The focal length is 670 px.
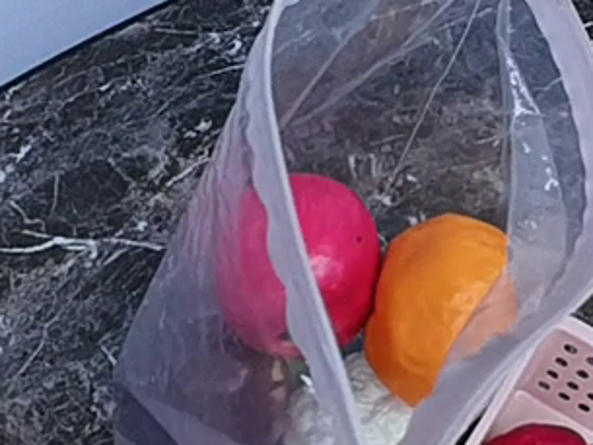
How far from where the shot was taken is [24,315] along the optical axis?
0.445 m

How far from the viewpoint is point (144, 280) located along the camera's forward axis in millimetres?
460

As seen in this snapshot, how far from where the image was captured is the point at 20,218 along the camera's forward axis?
19.49 inches

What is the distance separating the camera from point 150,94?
576mm

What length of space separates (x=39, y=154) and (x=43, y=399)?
217mm

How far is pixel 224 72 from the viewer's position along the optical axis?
1.931 feet

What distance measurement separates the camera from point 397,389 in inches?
10.00

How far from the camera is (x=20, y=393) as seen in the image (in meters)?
0.410

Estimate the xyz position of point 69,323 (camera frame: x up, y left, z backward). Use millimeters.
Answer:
(-68, 159, -442)

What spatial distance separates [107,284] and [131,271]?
20 mm

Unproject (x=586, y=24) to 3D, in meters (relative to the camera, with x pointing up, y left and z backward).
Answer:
(0.216, -0.305, -0.645)

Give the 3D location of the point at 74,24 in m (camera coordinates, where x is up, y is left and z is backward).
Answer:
(0.196, 0.225, -0.625)

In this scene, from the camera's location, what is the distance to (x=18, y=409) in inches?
15.89

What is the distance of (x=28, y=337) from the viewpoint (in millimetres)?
436

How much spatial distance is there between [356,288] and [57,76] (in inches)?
17.69
